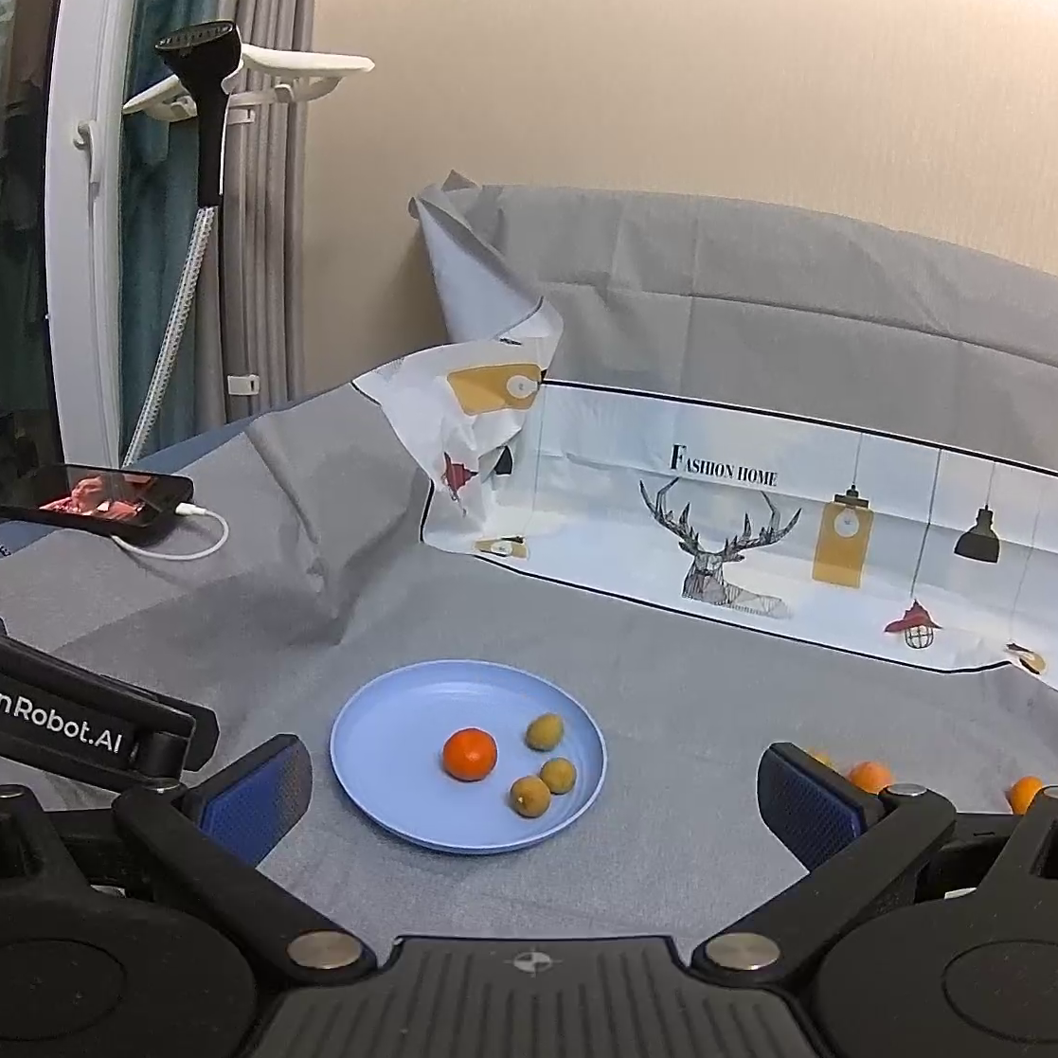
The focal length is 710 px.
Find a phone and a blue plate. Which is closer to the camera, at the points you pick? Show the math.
Phone: pixel (128, 505), depth: about 43.9 cm
Blue plate: pixel (391, 731), depth: about 50.8 cm
Compare the depths: 43.9 < 50.8
Closer: phone
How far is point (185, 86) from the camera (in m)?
0.658
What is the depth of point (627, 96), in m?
0.815
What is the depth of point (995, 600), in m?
0.694
